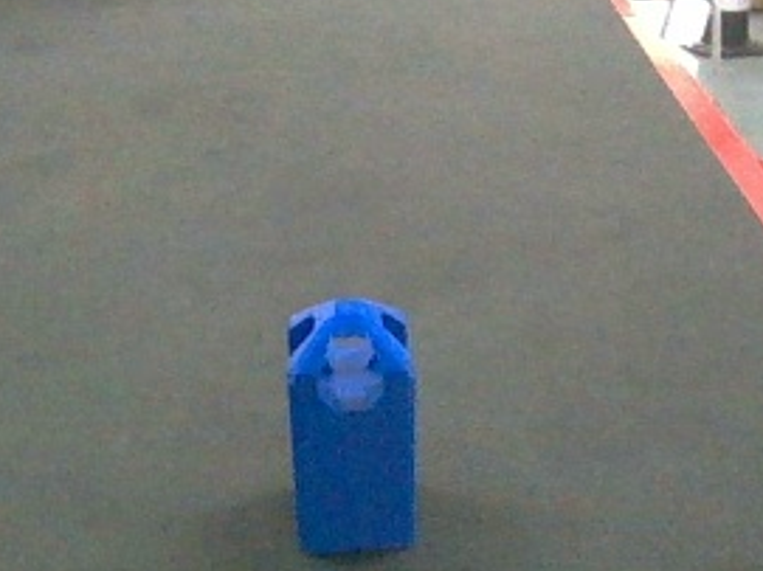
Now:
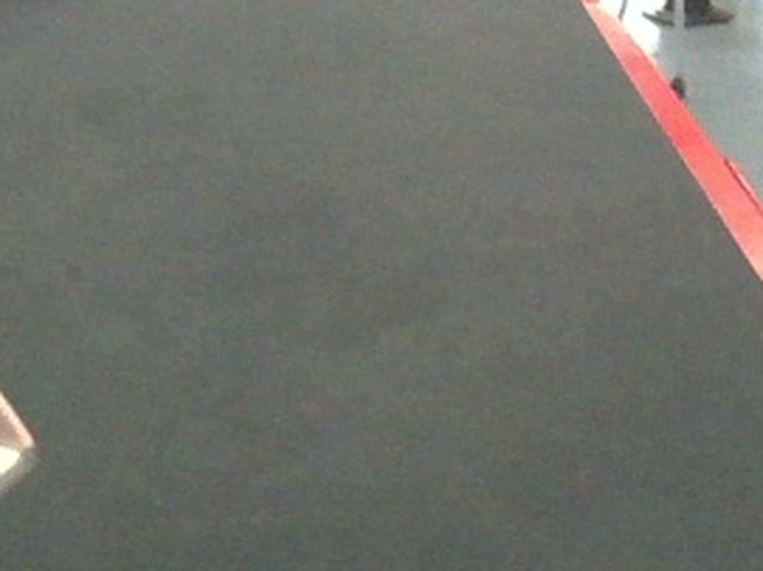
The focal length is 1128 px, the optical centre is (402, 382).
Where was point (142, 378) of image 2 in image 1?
[197, 337]
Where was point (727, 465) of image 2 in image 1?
[755, 423]
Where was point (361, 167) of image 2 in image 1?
[406, 158]
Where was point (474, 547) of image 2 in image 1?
[512, 487]
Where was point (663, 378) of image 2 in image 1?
[694, 347]
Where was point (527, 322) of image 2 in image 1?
[565, 296]
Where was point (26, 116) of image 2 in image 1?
[86, 109]
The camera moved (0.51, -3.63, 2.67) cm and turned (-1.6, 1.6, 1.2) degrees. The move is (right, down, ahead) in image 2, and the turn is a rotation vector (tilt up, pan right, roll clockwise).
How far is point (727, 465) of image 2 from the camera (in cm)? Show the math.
In image 1: (755, 423)
Lens distortion: small
Corrected for the turn = (755, 423) rotated by (1.6, -1.6, -1.2) degrees = (721, 384)
Shift in y = 384 - 465 = -81 px
Pixels from centre = 384 - 382 = 2 px
Depth = (focal length × move down - pixels from centre × move ahead) / shift = (1128 × (-3.63) - 2 × 2.67) / (-81) = (-4094.64 - 5.34) / (-81) = -4099.98 / (-81) = 50.6 cm
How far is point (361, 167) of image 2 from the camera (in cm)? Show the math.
In image 1: (406, 158)
Lens distortion: small
Corrected for the turn = (406, 158) rotated by (1.6, -1.6, -1.2) degrees = (369, 125)
Shift in y = 125 - 167 = -42 px
Pixels from centre = 125 - 382 = -257 px
Depth = (focal length × move down - pixels from centre × move ahead) / shift = (1128 × (-3.63) - (-257) × 2.67) / (-42) = (-4094.64 - (-686.19)) / (-42) = -3408.45 / (-42) = 81.2 cm
